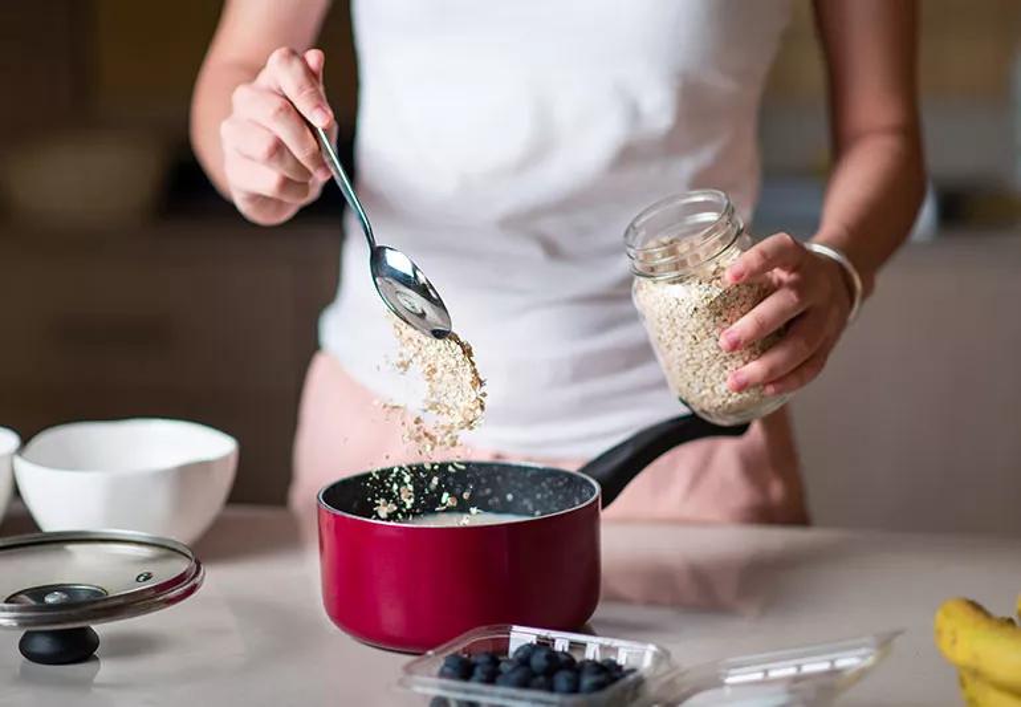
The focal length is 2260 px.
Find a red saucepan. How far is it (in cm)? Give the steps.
Position in the image: (474, 556)
Edge pixels: (322, 592), (744, 429)
Size in the image = √((744 - 322)² + (592 - 429)²) = 452 px
Real size ≈ 25.5 cm
Distance = focal length × real size / size in the image = 2260 × 25.5 / 452 = 127.5 cm
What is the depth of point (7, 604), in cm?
123.5
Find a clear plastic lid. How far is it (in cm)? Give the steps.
Position in the image: (776, 674)
Edge pixels: (657, 695), (885, 655)
Size in the image = √((885 - 657)² + (695 - 655)²) = 231 px
Real size ≈ 11.6 cm
Distance = focal length × real size / size in the image = 2260 × 11.6 / 231 = 113.5 cm
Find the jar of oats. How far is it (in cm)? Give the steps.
Position in the image: (696, 301)
Edge pixels: (672, 198), (725, 423)
Size in the image = √((725 - 672)² + (423 - 198)²) = 231 px
Real size ≈ 14.1 cm
Distance = focal length × real size / size in the image = 2260 × 14.1 / 231 = 137.9 cm
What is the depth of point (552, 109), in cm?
159.1
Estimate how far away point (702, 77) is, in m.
1.601
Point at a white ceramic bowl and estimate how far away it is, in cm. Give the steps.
Position in the image: (129, 475)
Edge pixels: (15, 475), (232, 475)
Size in the image = 232 - 15 = 217 px
Real size ≈ 14.0 cm
Distance = focal length × real size / size in the image = 2260 × 14.0 / 217 = 145.8 cm
